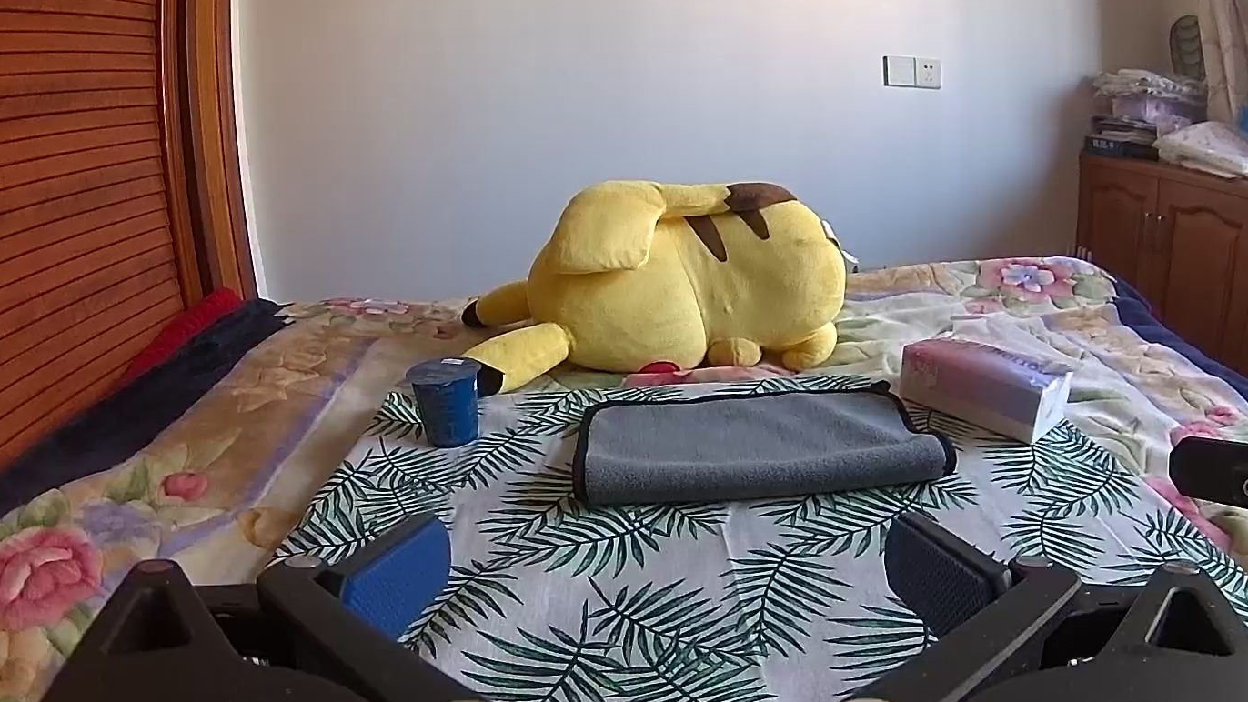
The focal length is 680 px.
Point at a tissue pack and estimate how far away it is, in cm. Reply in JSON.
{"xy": [985, 388], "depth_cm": 57.6}
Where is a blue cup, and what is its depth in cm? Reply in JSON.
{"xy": [444, 404], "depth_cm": 56.8}
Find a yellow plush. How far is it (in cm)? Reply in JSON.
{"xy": [694, 288], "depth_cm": 79.3}
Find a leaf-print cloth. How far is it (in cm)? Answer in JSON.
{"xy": [667, 597], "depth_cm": 39.0}
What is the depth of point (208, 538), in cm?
43.7
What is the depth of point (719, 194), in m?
0.803
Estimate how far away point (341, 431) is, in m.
0.631
